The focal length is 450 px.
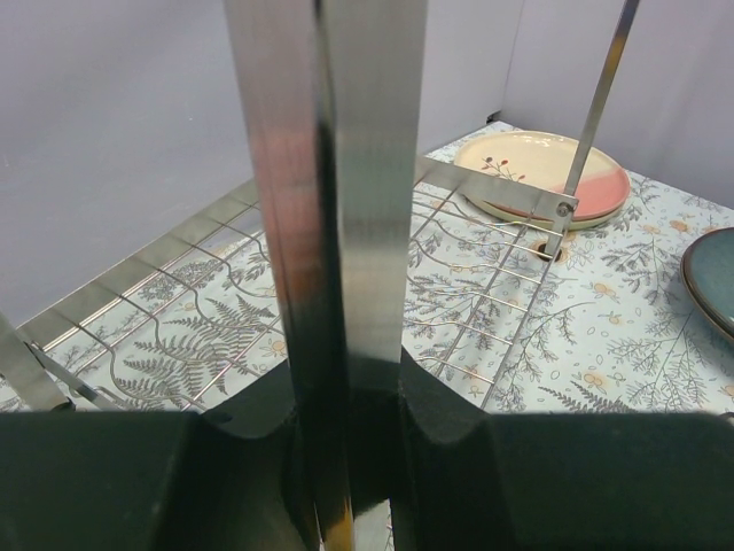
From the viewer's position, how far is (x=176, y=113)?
412 mm

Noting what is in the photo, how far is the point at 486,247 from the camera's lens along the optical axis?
0.48 m

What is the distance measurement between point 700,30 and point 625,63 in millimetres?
84

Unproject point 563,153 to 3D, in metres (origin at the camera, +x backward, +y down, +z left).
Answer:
(-0.613, -0.173, -0.282)

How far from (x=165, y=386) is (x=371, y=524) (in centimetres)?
29.5

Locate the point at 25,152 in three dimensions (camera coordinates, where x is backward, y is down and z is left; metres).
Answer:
(-0.347, -0.100, 0.259)

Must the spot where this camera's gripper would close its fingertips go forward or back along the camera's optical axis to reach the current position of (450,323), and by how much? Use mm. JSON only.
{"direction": "forward", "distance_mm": 250}

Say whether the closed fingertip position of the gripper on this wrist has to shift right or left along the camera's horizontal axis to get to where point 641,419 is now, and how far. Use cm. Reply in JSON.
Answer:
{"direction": "right", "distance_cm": 2.3}

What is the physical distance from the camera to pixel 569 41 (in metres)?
0.64

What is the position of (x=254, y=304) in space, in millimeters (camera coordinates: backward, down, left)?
(-415, 23, 96)

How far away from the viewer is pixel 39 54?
12.81 inches

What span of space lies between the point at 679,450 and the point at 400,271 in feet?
0.14

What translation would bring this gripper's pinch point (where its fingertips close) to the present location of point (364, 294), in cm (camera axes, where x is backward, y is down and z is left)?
(8.3, -1.6, -0.2)

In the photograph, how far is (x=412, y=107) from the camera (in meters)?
0.05

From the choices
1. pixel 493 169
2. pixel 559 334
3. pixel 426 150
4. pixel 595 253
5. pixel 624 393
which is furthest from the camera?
pixel 426 150

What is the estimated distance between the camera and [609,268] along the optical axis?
1.497 ft

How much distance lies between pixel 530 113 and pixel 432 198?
1.041ft

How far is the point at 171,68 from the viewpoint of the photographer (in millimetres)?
391

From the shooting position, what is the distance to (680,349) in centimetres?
37.9

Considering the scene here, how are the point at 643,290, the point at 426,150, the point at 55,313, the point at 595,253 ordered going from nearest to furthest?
the point at 55,313 < the point at 643,290 < the point at 595,253 < the point at 426,150

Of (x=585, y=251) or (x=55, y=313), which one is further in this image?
(x=585, y=251)

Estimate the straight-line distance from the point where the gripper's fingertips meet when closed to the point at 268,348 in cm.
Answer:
24.3

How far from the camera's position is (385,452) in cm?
7.8

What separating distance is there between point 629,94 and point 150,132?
1.985 feet

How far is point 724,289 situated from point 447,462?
474 mm
